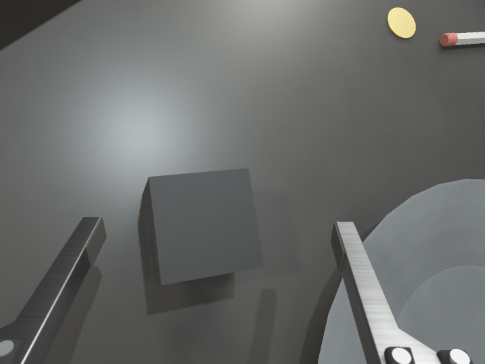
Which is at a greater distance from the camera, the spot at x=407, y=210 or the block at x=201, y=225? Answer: The spot at x=407, y=210
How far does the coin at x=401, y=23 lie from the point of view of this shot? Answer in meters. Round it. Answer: 0.29 m
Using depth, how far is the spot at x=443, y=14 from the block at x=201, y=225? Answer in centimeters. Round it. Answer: 28 cm
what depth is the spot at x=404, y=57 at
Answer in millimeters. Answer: 290 mm
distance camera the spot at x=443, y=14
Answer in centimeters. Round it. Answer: 31 cm
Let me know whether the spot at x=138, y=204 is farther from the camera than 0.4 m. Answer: No
